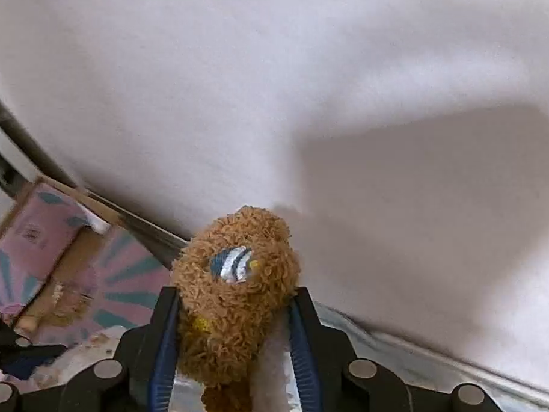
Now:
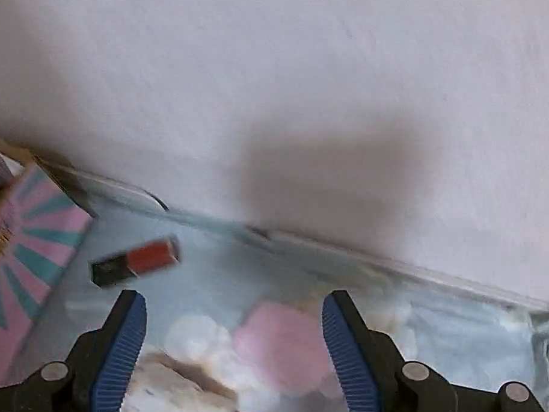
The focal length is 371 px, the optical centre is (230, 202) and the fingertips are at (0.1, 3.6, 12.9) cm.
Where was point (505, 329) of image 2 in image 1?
out of view
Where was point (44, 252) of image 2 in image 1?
[126, 315]
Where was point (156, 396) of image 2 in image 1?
out of view
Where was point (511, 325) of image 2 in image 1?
out of view
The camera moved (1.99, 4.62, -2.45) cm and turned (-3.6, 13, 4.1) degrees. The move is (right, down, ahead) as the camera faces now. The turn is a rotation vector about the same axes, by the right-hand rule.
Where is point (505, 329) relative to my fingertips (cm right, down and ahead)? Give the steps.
In image 1: out of view, so can't triangulate
Depth ≈ 22.0 cm
Right of the camera ≈ 21.8 cm
Down from the camera ≈ 10.1 cm
From the fingertips = (right, down, depth) - fingertips = (21.8, 10.1, 22.0) - (0.1, 3.6, 12.9) = (21.7, 6.5, 9.1) cm
Would the fingertips close on that exact spot? no
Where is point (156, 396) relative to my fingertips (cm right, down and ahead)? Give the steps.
In image 1: out of view, so can't triangulate
Depth ≈ 26.3 cm
Right of the camera ≈ -5.9 cm
Down from the camera ≈ 15.5 cm
From the fingertips = (right, down, depth) - fingertips = (-5.9, 15.5, 26.3) - (0.1, 3.6, 12.9) = (-6.0, 11.9, 13.4) cm
Would the fingertips close on that exact spot? no
